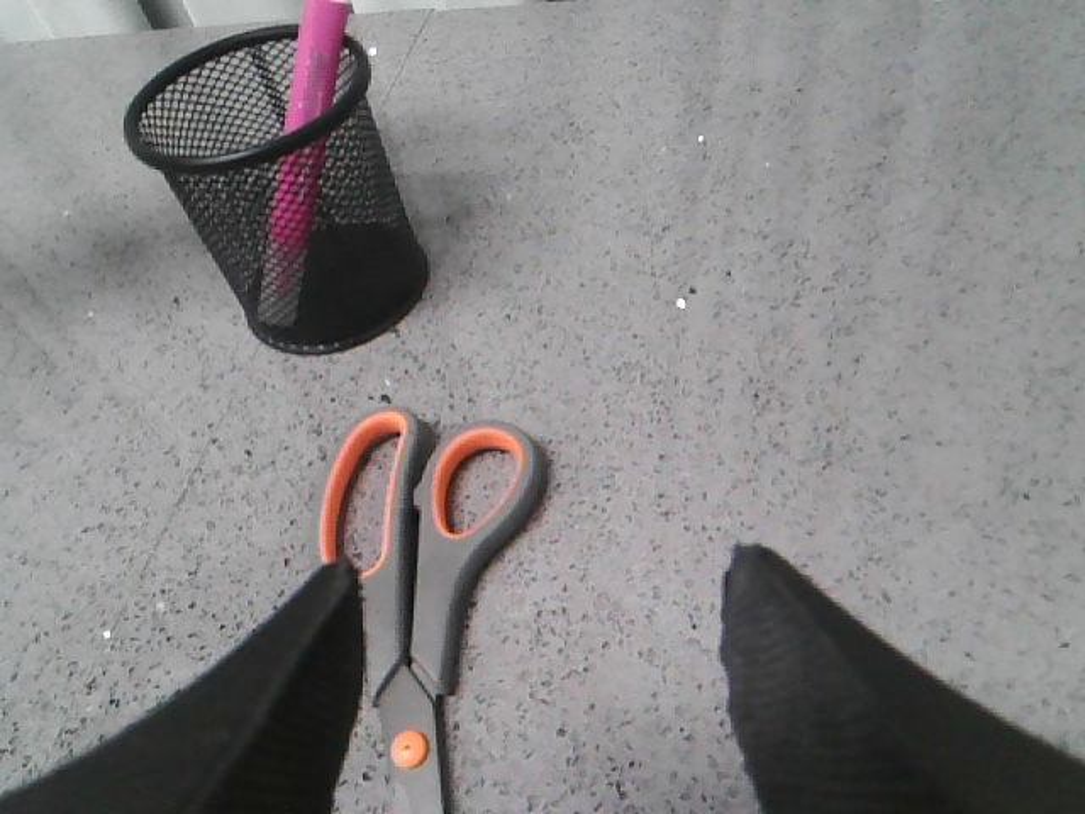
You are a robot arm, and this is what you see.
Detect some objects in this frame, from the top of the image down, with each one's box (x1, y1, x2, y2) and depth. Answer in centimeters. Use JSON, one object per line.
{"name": "pink marker", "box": [258, 0, 351, 326], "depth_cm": 30.2}
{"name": "black mesh pen holder", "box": [124, 25, 427, 354], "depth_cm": 30.7}
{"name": "gray and orange scissors", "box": [320, 409, 544, 814], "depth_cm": 25.7}

